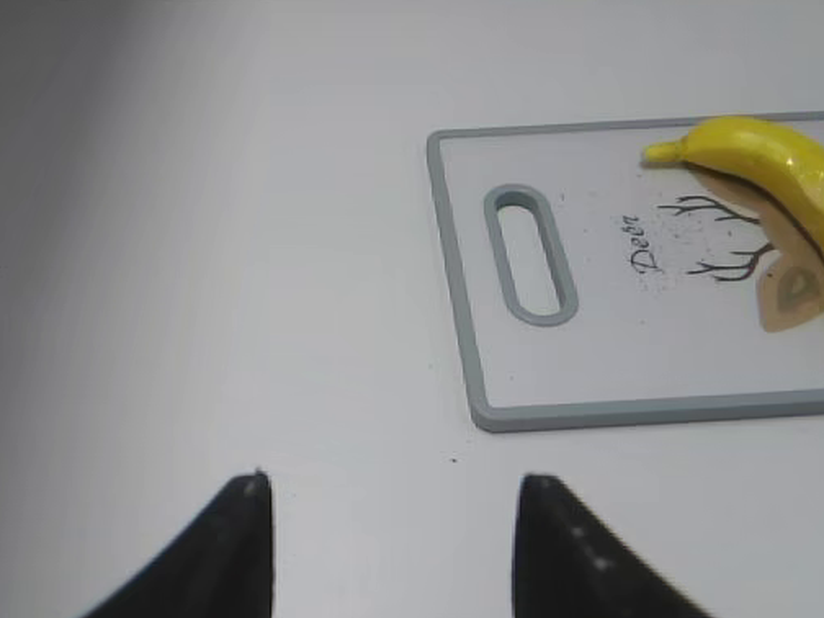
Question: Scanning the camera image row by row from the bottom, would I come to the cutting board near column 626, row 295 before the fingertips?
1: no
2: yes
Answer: 1

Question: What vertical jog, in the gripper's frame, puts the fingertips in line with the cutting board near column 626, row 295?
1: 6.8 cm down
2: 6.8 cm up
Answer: 1

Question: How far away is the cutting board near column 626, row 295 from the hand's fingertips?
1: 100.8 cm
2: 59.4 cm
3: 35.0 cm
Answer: 3

